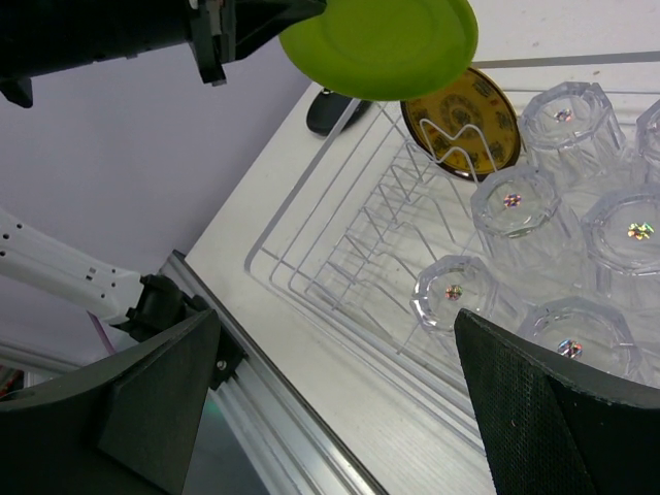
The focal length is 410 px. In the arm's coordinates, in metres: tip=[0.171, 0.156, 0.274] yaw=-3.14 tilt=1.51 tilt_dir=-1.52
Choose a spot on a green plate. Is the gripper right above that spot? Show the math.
Green plate: pixel (388, 51)
Spot straight below the gripper: (534, 429)
Offset right in the picture ≈ 0.013 m, ignoring height (the point only appears left of the landing spot because of the viewpoint)
Offset up in the picture ≈ 0.238 m
Picture right, in the arm's axes = (cos(yaw), sin(yaw)) = (cos(-3.14), sin(-3.14)) = (-1.000, -0.002)
Picture up, in the arm's axes = (-sin(yaw), cos(yaw)) = (0.002, -1.000)
Move = offset right × picture right + offset up × picture up = 0.013 × (-1.000, -0.002) + 0.238 × (0.002, -1.000) = (-0.013, -0.238) m
Goal = tip + move = (0.171, 0.156) + (-0.013, -0.238) = (0.158, -0.082) m
Distance to move = √((-0.013)² + (-0.238)²) = 0.238 m
Lined up (within 0.02 m)? 0.238 ≥ 0.02, so no
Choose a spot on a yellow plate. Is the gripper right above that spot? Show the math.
Yellow plate: pixel (472, 100)
Spot straight below the gripper: (534, 429)
Offset right in the picture ≈ 0.044 m, ignoring height (the point only appears left of the landing spot because of the viewpoint)
Offset up in the picture ≈ 0.278 m
Picture right, in the arm's axes = (cos(yaw), sin(yaw)) = (cos(-3.14), sin(-3.14)) = (-1.000, -0.002)
Picture up, in the arm's axes = (-sin(yaw), cos(yaw)) = (0.002, -1.000)
Move = offset right × picture right + offset up × picture up = 0.044 × (-1.000, -0.002) + 0.278 × (0.002, -1.000) = (-0.043, -0.278) m
Goal = tip + move = (0.171, 0.156) + (-0.043, -0.278) = (0.128, -0.122) m
Distance to move = √((-0.043)² + (-0.278)²) = 0.281 m
Lined up (within 0.02 m)? 0.281 ≥ 0.02, so no
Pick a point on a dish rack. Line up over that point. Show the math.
Dish rack: pixel (372, 211)
Spot straight below the gripper: (534, 429)
Offset right in the picture ≈ -0.134 m
Offset up in the picture ≈ 0.296 m
Picture right, in the arm's axes = (cos(yaw), sin(yaw)) = (cos(-3.14), sin(-3.14)) = (-1.000, -0.002)
Picture up, in the arm's axes = (-sin(yaw), cos(yaw)) = (0.002, -1.000)
Move = offset right × picture right + offset up × picture up = -0.134 × (-1.000, -0.002) + 0.296 × (0.002, -1.000) = (0.135, -0.296) m
Goal = tip + move = (0.171, 0.156) + (0.135, -0.296) = (0.306, -0.140) m
Distance to move = √(0.135² + (-0.296)²) = 0.325 m
Lined up to begin with (within 0.02 m)? 0.325 ≥ 0.02, so no
